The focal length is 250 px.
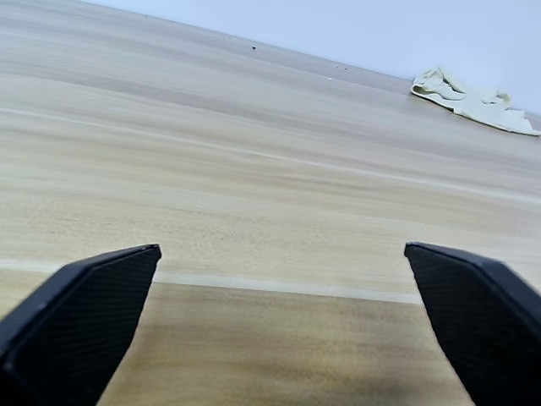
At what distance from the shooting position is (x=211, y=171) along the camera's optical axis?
0.592ft

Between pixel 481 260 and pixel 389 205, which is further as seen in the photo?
pixel 389 205

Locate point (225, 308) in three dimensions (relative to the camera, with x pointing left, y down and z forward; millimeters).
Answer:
(22, 39, 112)

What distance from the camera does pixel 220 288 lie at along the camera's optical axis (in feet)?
0.387

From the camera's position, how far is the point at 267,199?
0.563ft

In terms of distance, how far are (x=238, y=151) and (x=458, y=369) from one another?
18.3 centimetres

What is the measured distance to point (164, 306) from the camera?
4.23 inches

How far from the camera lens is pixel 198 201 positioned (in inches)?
6.13

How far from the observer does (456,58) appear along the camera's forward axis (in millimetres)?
517

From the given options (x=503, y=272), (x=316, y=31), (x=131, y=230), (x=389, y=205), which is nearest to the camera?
(x=503, y=272)

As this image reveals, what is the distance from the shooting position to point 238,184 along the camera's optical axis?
0.576 feet

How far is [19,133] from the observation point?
0.542 feet

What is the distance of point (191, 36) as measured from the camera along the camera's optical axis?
43.8cm

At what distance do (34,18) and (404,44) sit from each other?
2.033ft

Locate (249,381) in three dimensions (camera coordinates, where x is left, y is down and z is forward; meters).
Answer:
(0.009, 0.059, 0.094)

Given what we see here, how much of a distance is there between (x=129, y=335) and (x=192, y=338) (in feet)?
0.087

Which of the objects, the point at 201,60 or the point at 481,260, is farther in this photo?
the point at 201,60

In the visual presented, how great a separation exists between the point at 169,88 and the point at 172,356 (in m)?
0.262

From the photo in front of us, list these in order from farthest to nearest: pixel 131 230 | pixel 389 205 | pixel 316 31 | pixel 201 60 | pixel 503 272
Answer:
pixel 316 31, pixel 201 60, pixel 389 205, pixel 131 230, pixel 503 272

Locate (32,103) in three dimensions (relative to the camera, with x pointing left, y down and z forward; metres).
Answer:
(0.184, -0.089, 0.192)

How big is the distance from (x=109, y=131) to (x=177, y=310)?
15.4 cm

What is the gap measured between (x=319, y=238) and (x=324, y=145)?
126 millimetres

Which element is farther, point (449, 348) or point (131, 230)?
point (131, 230)
